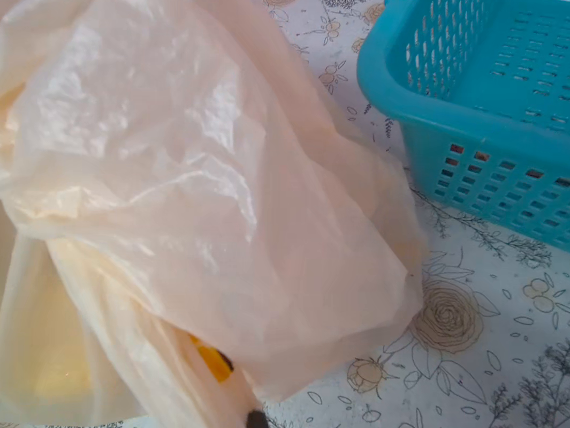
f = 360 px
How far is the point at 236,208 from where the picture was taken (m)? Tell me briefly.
The z-distance from the camera to the point at 236,208 is 0.076m.

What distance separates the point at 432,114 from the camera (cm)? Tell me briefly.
From where the picture was taken, the point at 432,114 is about 15.5cm away.

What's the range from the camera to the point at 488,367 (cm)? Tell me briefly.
In camera coordinates, the point at 488,367 has a depth of 20.4cm.

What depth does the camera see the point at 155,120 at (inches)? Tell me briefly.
In camera coordinates, the point at 155,120 has a depth of 3.0in.

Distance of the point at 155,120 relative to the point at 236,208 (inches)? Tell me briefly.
Straight-line distance, the point at 236,208 to the point at 155,120: 1.0in.

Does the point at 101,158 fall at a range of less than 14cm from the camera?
yes

